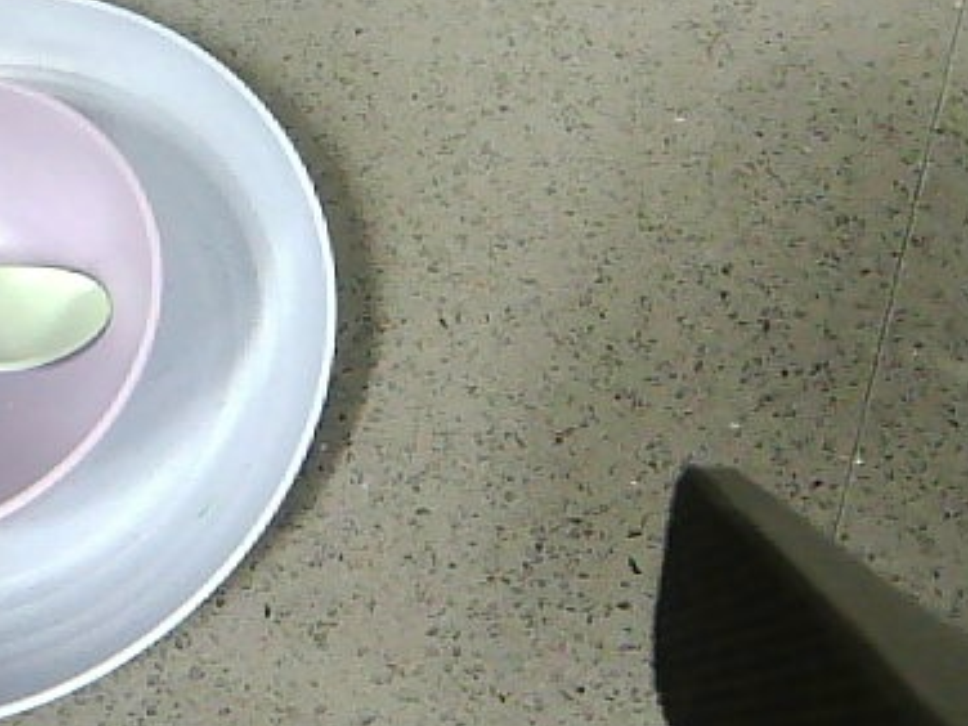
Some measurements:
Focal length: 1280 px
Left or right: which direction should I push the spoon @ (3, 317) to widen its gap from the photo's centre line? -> left
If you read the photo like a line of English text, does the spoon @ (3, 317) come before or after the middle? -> before
